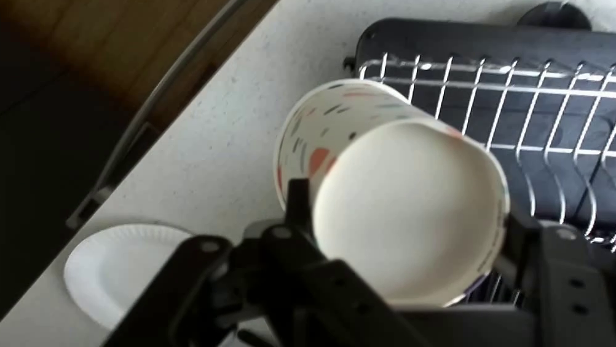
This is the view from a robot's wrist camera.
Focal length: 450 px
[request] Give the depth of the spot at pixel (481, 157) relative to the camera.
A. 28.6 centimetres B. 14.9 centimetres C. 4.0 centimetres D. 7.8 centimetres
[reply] B. 14.9 centimetres
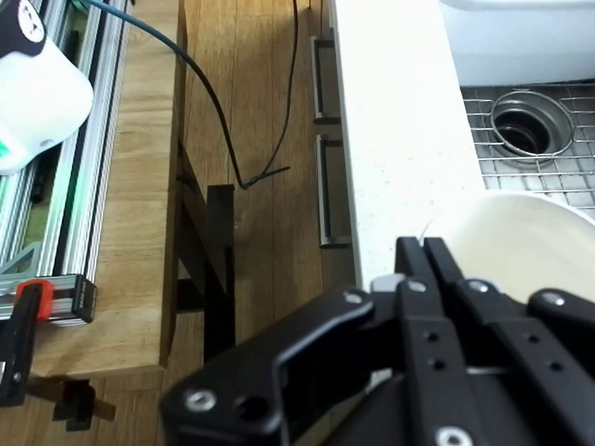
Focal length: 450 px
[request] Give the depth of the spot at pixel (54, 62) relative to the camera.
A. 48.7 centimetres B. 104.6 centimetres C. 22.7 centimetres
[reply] A. 48.7 centimetres
